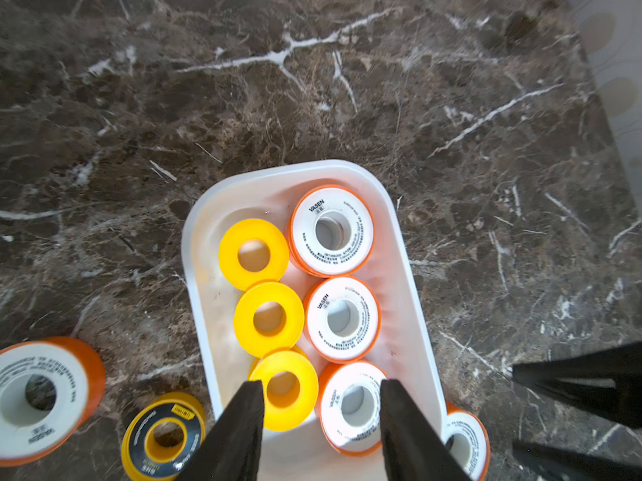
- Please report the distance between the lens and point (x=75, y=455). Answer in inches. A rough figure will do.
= 8
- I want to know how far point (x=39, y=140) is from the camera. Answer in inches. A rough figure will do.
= 9
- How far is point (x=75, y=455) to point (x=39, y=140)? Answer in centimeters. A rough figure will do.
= 23
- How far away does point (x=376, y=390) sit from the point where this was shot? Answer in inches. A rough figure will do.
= 10
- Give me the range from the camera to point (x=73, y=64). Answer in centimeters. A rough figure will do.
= 23
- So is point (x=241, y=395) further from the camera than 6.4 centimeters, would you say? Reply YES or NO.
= YES.
